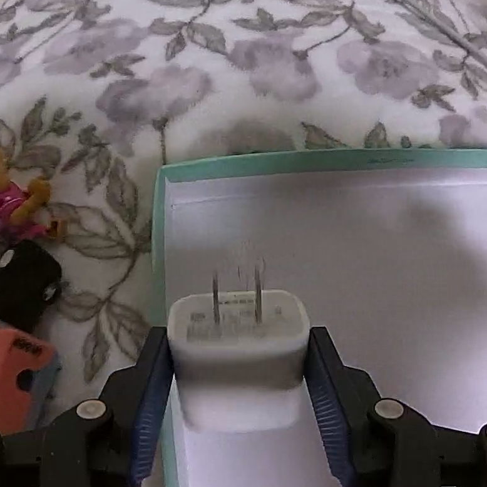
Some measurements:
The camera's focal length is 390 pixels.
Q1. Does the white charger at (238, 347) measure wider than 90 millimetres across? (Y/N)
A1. N

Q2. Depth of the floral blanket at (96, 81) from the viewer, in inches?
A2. 9 inches

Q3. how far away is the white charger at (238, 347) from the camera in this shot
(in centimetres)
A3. 11 centimetres

